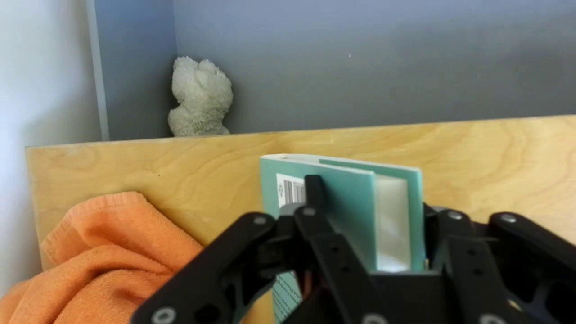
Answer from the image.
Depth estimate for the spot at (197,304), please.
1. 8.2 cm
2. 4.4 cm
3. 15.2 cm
1.
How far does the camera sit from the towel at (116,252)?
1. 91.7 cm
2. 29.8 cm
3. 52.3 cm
2.
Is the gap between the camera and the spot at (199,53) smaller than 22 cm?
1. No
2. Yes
1.
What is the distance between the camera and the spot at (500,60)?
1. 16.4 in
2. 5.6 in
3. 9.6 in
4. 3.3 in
1.
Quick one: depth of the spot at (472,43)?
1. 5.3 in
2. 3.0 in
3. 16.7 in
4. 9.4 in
3.
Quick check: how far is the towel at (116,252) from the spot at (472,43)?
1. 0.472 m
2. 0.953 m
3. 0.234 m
1.
